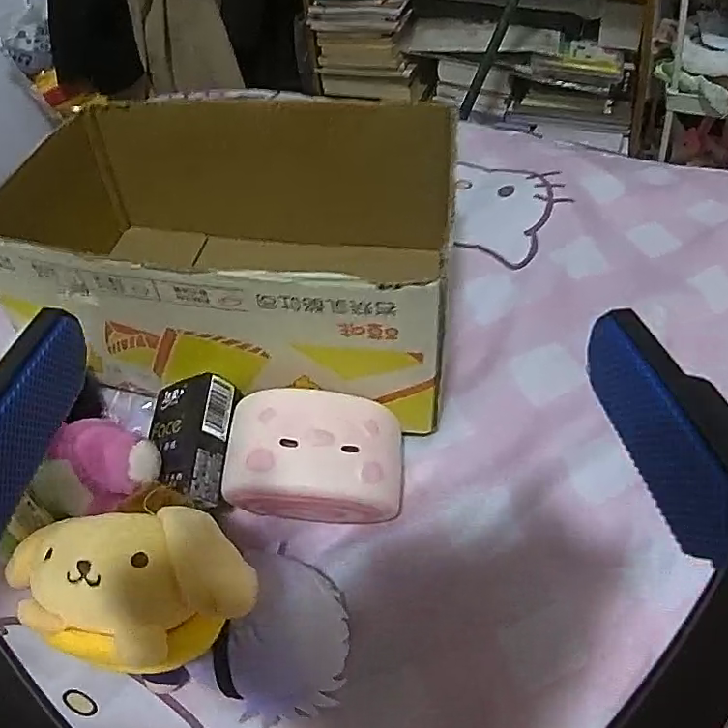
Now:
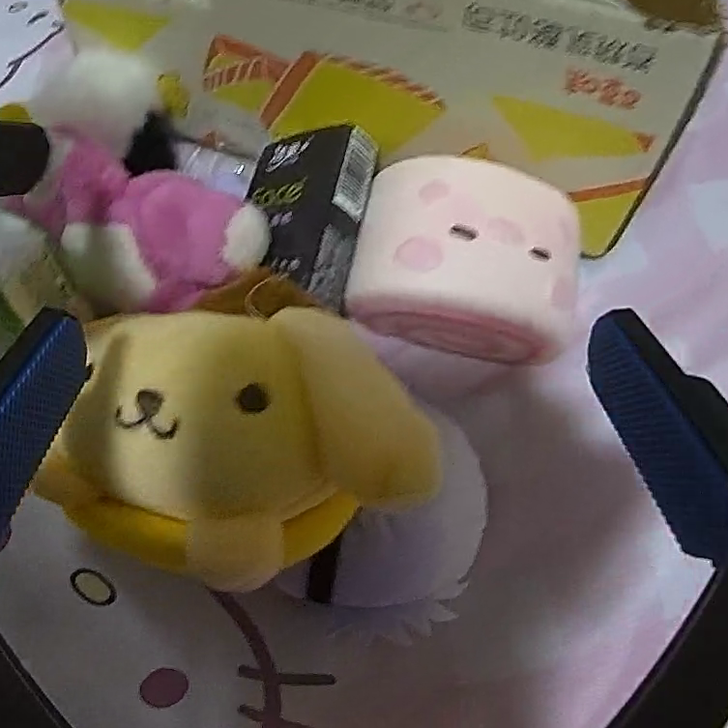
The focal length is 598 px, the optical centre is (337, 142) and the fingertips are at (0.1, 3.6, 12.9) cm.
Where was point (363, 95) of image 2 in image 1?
[212, 353]
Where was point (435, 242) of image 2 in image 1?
[270, 451]
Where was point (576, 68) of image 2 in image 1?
[343, 321]
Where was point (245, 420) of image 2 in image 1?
[136, 572]
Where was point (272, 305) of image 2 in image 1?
[157, 505]
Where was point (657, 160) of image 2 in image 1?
[436, 366]
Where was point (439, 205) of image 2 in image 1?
[271, 425]
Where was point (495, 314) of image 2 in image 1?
[319, 495]
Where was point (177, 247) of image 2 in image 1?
[101, 472]
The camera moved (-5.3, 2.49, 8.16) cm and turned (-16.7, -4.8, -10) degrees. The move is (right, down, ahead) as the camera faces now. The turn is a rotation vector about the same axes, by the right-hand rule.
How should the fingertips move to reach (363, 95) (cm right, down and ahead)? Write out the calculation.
In image 1: (212, 353)
Lens distortion: too large to triangulate
Depth ~ 20.3 cm
Right of the camera = (x - centre x) * depth / focal length = (363 - 337) * 20.3 / 598 = 0.9 cm
Down from the camera = (y - centre y) * depth / focal length = (95 - 142) * 20.3 / 598 = -1.6 cm
Offset = (right, down, depth) - fingertips = (0.9, -1.6, 20.3) - (0.1, 3.6, 12.9) = (0.8, -5.2, 7.4) cm
Between the fingers? no
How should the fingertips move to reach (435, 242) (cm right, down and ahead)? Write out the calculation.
In image 1: (270, 451)
Lens distortion: too large to triangulate
Depth ~ 17.2 cm
Right of the camera = (x - centre x) * depth / focal length = (435 - 337) * 17.2 / 598 = 2.8 cm
Down from the camera = (y - centre y) * depth / focal length = (242 - 142) * 17.2 / 598 = 2.9 cm
Offset = (right, down, depth) - fingertips = (2.8, 2.9, 17.2) - (0.1, 3.6, 12.9) = (2.7, -0.7, 4.3) cm
Between the fingers? no
